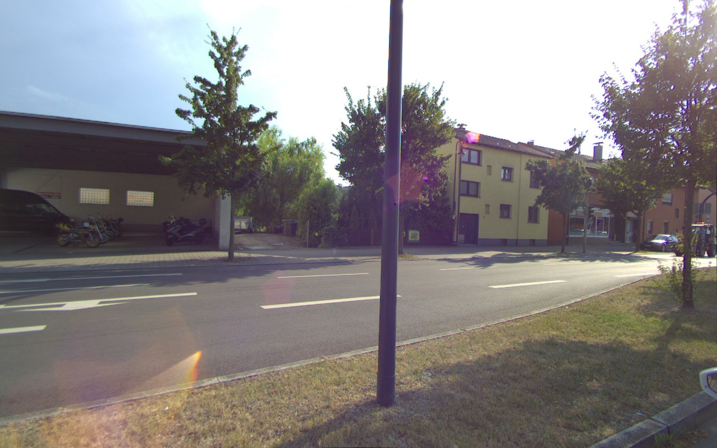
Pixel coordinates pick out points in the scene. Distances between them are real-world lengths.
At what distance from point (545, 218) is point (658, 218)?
20492 millimetres

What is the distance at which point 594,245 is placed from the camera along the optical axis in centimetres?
3004

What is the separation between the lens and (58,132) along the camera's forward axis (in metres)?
17.4

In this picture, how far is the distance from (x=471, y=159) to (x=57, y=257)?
24.3 metres

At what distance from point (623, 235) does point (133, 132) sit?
142 feet

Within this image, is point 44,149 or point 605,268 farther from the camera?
point 44,149

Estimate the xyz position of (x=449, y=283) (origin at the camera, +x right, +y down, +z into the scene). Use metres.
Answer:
(2.25, 1.41, 9.40)

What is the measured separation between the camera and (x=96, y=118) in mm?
14583

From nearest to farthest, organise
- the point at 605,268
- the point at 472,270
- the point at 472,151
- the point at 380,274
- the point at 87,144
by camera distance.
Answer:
the point at 380,274
the point at 472,270
the point at 605,268
the point at 87,144
the point at 472,151

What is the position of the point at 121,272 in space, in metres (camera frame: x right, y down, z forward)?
(-6.57, 1.21, 10.06)

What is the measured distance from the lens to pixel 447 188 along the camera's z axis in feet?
84.9

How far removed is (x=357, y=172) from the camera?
1669 centimetres

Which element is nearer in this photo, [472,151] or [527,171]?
[472,151]

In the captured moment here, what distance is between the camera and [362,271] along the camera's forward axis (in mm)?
11678

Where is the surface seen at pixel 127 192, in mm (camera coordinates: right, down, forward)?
(-20264, -2865, 31829)

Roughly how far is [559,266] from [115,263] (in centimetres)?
1567

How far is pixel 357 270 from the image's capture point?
38.2 ft

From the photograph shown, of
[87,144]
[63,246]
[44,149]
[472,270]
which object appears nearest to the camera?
[472,270]

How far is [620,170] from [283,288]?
7.29m

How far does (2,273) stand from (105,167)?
22.1 metres

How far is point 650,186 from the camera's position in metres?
7.01

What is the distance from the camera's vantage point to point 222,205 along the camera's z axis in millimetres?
17286

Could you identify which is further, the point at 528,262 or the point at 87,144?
the point at 87,144
